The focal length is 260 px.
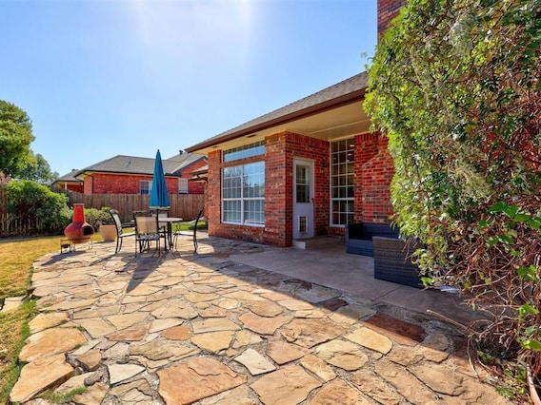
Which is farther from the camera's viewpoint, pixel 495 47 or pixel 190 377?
pixel 190 377

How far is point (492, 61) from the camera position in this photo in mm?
1607

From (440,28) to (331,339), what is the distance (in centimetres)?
257

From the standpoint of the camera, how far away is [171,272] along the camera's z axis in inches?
190

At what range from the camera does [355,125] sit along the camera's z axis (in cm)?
681

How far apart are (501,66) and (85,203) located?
16.1m

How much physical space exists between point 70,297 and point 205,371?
9.15 ft

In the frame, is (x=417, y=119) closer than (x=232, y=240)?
Yes

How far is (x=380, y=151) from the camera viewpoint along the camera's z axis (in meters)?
6.15

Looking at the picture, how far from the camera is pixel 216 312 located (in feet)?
10.0

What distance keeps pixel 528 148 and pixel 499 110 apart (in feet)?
0.86

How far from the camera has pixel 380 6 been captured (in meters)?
7.75

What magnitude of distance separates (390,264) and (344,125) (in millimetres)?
3954

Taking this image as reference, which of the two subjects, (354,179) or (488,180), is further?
(354,179)

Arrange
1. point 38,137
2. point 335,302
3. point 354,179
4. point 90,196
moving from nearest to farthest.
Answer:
point 335,302
point 354,179
point 90,196
point 38,137

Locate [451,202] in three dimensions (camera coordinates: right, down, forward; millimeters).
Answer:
(1066, -2, 1604)

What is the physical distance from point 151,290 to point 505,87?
4.31m

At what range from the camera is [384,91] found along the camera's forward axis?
2.15 metres

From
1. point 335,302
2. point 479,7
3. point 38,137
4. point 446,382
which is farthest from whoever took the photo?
point 38,137

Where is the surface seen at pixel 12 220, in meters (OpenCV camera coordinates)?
(-10.32, 0.71, 9.96)

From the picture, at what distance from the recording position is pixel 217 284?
13.4 feet

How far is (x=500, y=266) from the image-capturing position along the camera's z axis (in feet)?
6.22

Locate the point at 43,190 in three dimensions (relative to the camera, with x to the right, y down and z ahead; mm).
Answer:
(-9475, -488, 10435)
